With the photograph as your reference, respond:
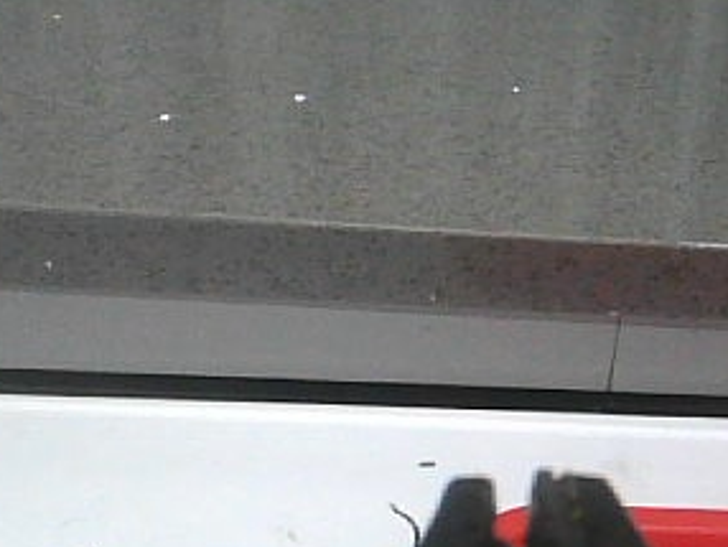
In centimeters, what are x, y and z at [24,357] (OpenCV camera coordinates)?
(-15.6, 3.9, 61.0)

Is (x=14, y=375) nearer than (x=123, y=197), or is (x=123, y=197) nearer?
(x=123, y=197)

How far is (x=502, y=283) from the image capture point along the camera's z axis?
567 mm

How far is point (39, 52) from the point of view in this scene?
2.449 feet

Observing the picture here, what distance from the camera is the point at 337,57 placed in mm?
763

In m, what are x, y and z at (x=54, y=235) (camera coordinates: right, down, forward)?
(-0.133, -0.017, 0.570)

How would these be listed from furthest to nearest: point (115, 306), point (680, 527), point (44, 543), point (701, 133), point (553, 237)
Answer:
1. point (701, 133)
2. point (115, 306)
3. point (553, 237)
4. point (44, 543)
5. point (680, 527)

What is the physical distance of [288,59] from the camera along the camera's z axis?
29.71 inches

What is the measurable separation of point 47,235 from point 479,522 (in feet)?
1.59

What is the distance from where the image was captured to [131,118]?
0.66 meters

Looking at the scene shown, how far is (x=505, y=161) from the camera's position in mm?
629

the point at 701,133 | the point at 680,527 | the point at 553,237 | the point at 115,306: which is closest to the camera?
the point at 680,527

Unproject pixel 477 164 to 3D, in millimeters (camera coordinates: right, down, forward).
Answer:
(57, -55, 624)

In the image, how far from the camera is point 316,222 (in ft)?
1.83

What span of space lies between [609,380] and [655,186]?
0.10 metres

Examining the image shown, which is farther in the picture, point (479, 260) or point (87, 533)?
point (479, 260)

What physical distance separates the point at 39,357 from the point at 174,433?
0.257 ft

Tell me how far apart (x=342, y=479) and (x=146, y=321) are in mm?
121

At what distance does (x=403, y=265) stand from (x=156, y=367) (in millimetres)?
131

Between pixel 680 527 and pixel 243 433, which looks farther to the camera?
pixel 243 433

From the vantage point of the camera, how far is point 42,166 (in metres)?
0.60

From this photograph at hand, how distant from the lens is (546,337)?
1.928 ft

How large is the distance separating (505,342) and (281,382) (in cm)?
11.1
